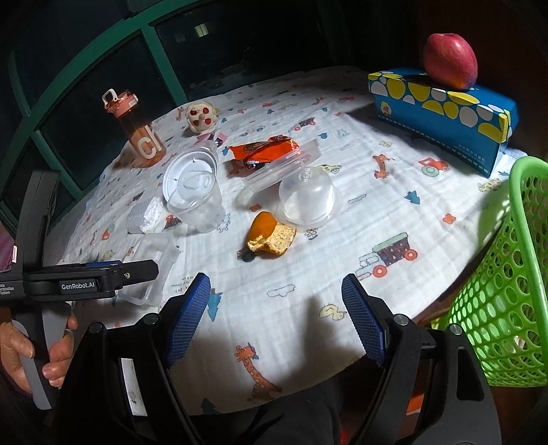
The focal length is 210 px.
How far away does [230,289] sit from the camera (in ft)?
0.581

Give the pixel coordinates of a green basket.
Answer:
[507, 284]

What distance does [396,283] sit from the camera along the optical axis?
133 millimetres

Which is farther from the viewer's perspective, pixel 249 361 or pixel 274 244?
pixel 274 244

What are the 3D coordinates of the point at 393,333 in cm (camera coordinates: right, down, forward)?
(4.6, 4.5, 6.6)

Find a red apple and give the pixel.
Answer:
(450,62)

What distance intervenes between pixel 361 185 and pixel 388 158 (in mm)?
64

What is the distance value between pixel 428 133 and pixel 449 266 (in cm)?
20.2

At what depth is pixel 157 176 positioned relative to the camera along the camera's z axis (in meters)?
0.407

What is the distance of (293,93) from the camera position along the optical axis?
1.656ft

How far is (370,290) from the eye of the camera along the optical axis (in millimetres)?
138

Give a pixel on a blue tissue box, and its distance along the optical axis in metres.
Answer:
(442, 113), 0.172 metres

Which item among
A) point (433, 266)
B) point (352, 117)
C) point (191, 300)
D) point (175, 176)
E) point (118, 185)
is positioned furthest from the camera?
point (118, 185)

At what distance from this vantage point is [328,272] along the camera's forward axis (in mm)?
161

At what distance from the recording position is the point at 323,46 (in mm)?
582

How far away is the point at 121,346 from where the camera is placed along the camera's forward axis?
5.4cm

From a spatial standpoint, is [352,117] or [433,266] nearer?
[433,266]

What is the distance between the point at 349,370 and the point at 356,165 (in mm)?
218

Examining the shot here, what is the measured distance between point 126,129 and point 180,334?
1.719 ft

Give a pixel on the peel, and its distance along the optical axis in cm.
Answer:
(271, 236), 18.5 cm

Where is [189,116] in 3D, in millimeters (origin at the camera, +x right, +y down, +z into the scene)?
(-213, -259, 444)
